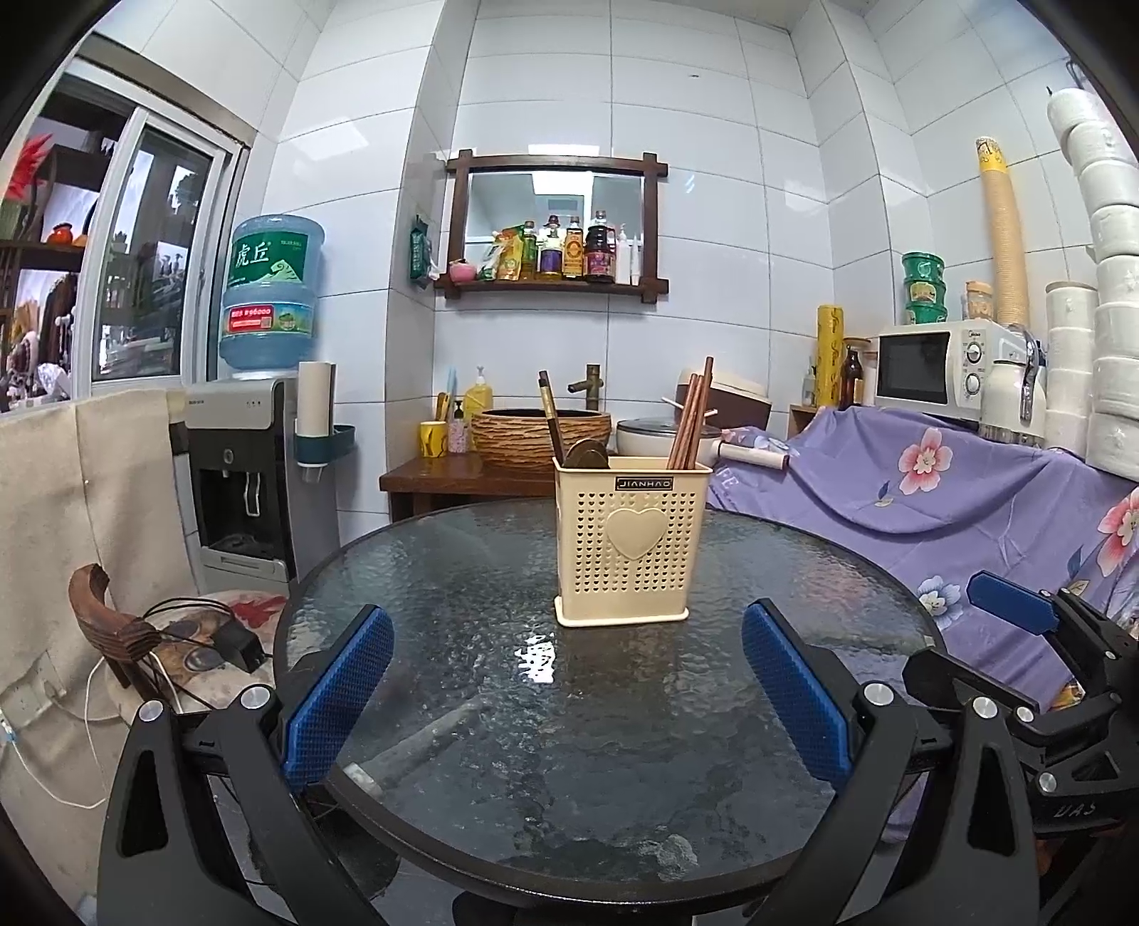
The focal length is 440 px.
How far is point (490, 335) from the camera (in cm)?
141.3
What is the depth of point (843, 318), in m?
1.215
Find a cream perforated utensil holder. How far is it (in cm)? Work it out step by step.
Location: (631, 518)
Endpoints: (557, 541), (698, 541)
Size in pixels = 698 - 557 = 141 px
Actual size ≈ 13.5 cm
Distance = focal length × actual size / size in pixels = 440 × 13.5 / 141 = 42.1 cm
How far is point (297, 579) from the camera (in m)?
0.892
